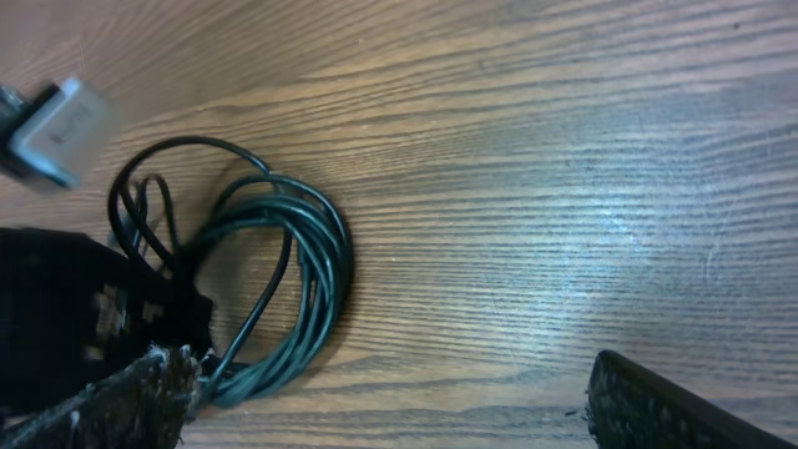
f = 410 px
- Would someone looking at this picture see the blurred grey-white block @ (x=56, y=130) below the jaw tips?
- No.
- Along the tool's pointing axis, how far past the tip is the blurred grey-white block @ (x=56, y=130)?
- The blurred grey-white block @ (x=56, y=130) is 8.4 cm ahead.
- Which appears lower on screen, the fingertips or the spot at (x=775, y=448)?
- In the shot, the spot at (x=775, y=448) appears lower than the fingertips.
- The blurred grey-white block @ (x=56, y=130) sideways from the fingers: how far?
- 13.3 cm to the left, roughly.
